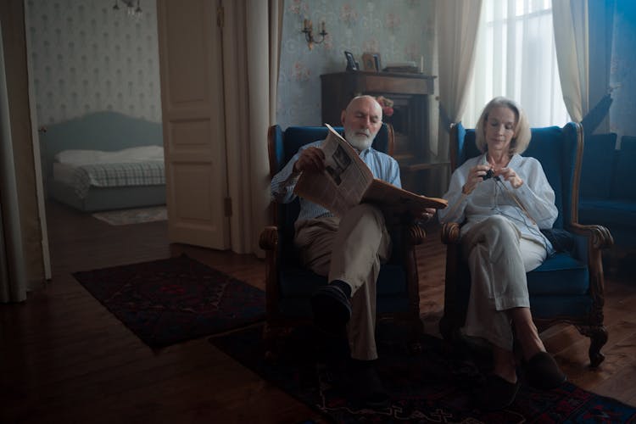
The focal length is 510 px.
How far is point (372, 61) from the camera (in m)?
4.730
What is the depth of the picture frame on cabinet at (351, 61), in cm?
450.4
